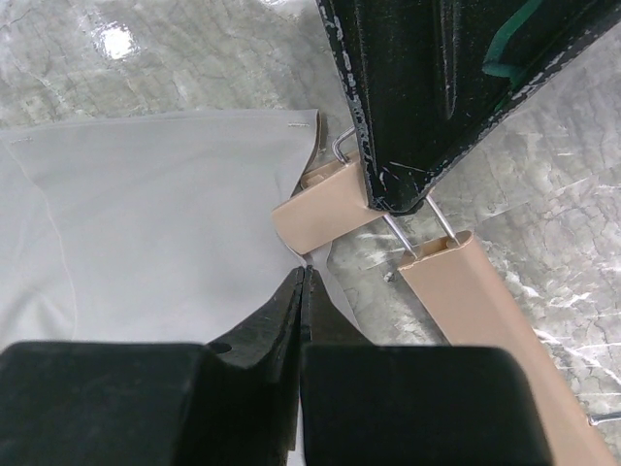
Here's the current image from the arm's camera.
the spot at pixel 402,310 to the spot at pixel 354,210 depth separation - 0.046 metres
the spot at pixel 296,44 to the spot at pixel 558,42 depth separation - 0.078 metres
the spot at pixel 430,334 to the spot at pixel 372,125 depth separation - 0.073 metres
